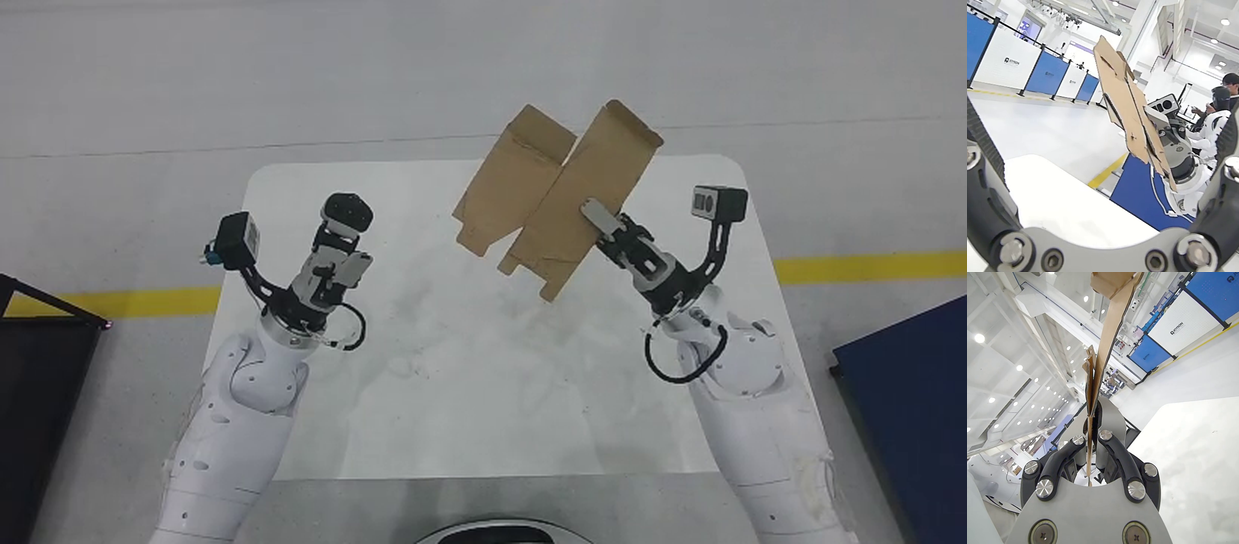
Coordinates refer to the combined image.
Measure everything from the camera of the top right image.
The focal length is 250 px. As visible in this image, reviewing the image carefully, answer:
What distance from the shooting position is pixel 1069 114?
16.610ft

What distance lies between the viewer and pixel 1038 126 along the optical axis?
3.556 meters

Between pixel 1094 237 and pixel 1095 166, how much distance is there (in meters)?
2.619

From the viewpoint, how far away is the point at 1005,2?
213.08 inches

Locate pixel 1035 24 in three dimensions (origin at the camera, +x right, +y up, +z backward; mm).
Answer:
(-1719, 2776, -5783)

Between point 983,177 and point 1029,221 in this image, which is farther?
point 1029,221

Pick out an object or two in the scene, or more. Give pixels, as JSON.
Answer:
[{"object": "carton", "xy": [1127, 112]}]

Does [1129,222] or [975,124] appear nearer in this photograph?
[975,124]

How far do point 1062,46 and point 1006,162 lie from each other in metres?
5.952

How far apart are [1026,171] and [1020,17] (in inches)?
237.32

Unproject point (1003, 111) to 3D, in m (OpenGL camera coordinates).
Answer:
(-1.392, 0.332, -3.388)

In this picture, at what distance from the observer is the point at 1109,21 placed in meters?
6.137

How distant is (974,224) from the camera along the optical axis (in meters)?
0.074

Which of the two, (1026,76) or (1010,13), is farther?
(1010,13)

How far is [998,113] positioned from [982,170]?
3.448 m

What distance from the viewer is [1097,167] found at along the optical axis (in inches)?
125.15

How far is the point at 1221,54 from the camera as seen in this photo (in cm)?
653.4

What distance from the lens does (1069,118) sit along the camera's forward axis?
188.90 inches
